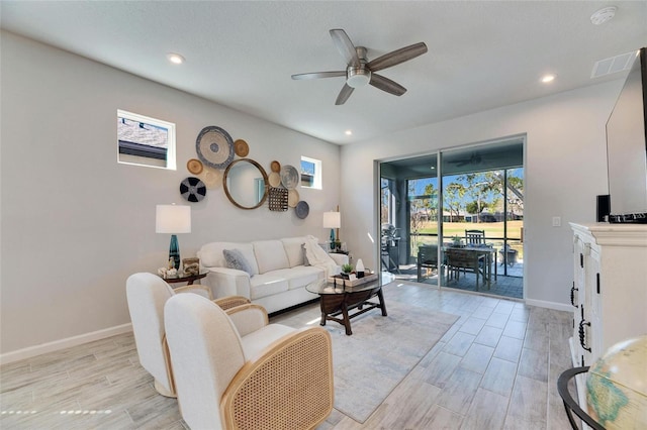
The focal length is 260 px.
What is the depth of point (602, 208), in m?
2.656
